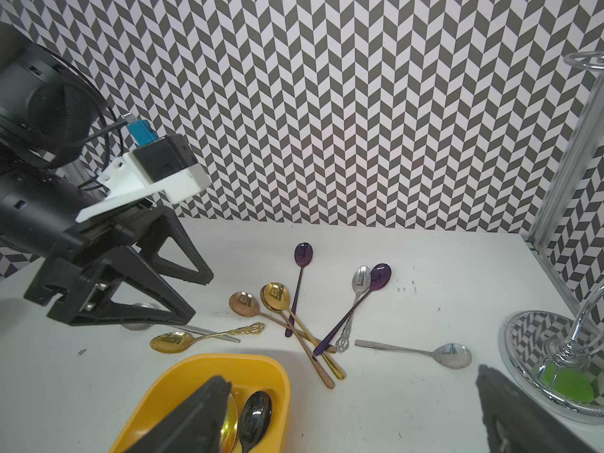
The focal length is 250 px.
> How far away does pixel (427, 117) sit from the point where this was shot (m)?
0.48
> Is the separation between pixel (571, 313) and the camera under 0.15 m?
no
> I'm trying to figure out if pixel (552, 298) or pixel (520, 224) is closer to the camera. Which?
pixel (552, 298)
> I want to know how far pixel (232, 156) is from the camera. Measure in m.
0.63
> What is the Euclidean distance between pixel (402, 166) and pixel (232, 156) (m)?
0.39
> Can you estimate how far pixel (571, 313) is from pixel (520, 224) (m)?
0.22
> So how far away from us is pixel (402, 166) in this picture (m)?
0.54
